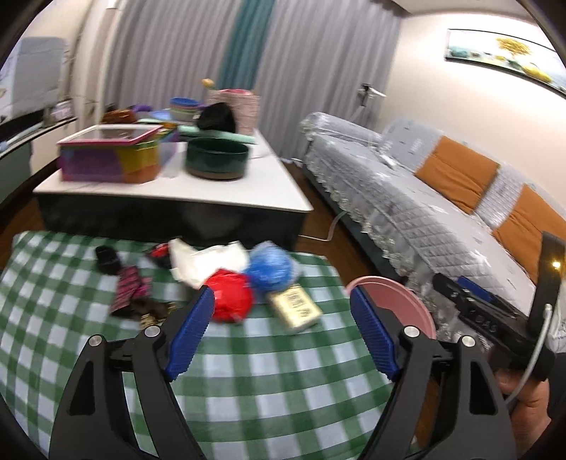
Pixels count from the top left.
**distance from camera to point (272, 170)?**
20.9 inches

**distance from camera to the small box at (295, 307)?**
11.6 inches

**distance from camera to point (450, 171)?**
39.1 inches

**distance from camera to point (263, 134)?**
79.9 inches

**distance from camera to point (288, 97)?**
72.4 inches

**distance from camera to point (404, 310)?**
18.6 inches

